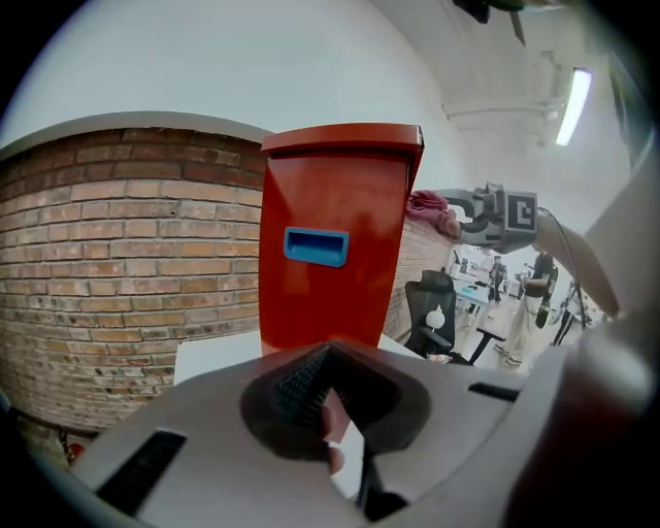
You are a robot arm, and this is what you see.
| width (the blue handle) (centimetres) | 3.7 |
| distance from camera to the blue handle (centimetres) | 17.3 |
